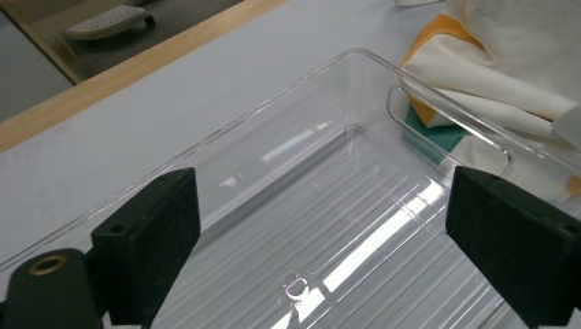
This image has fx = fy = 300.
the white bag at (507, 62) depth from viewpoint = 211 millimeters
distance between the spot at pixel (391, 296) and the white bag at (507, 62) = 183 millimeters
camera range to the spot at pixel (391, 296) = 182 millimeters
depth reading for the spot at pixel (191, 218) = 91 millimeters
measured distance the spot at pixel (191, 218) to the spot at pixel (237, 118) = 210 millimeters
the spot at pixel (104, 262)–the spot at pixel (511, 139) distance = 227 millimeters
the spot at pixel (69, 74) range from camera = 1190 millimeters
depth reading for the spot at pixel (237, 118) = 291 millimeters
